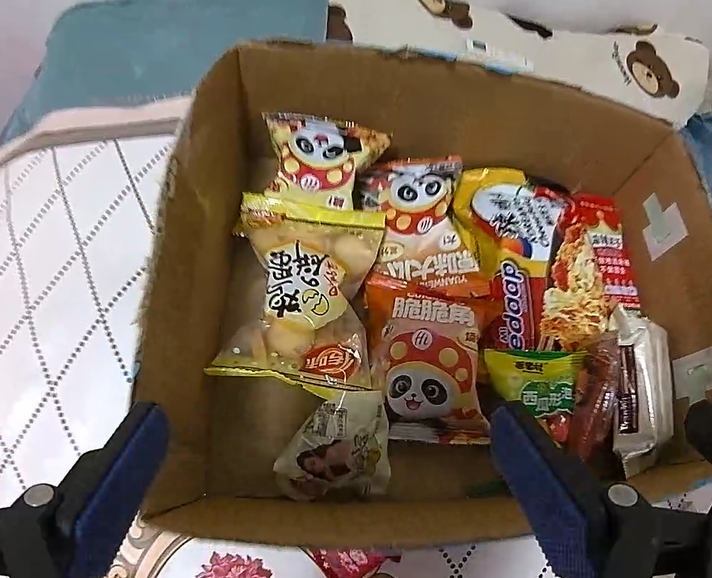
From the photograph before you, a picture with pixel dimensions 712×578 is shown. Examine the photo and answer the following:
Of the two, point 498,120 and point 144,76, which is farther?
point 144,76

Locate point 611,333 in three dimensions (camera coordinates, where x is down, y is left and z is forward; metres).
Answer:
(0.029, -0.165, 0.245)

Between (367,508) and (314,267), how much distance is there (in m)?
0.125

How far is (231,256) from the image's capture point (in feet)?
0.835

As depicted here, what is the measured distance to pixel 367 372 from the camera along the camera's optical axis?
0.734ft

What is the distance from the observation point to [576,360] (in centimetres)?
23.3

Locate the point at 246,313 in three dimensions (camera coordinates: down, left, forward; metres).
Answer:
(0.014, 0.064, 0.249)

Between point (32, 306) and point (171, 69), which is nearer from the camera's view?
point (32, 306)

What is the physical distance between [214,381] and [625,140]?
1.077 feet

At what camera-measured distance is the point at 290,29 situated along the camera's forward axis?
771 millimetres

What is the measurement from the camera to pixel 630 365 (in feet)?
0.763

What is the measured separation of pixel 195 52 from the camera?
30.03 inches

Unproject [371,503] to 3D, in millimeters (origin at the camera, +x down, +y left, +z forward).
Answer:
(111, -10, 206)

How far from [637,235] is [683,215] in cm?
5.3

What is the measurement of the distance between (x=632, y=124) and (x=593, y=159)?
1.81 inches

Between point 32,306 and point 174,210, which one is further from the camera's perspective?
point 32,306

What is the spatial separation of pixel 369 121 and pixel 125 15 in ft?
2.936

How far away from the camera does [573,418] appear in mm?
215

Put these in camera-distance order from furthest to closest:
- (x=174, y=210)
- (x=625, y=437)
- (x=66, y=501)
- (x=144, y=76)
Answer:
(x=144, y=76), (x=625, y=437), (x=174, y=210), (x=66, y=501)

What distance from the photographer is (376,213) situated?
0.862ft

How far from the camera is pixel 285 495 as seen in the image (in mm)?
213

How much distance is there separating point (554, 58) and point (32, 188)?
1003 mm

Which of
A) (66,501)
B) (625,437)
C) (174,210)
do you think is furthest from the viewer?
(625,437)
